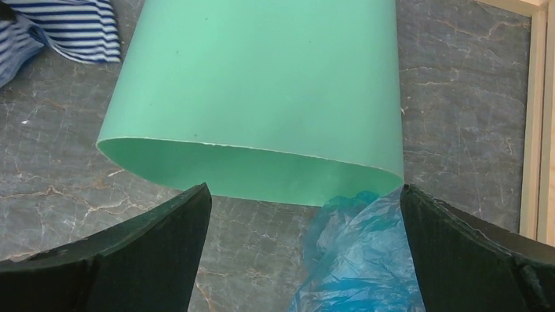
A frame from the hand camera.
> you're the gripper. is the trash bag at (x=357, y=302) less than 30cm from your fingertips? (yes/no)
yes
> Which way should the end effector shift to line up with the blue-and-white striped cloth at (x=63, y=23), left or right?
left
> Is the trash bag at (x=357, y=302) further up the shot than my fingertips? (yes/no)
no
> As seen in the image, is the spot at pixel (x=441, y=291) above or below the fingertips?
below
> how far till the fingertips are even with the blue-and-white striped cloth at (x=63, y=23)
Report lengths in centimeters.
26.9cm
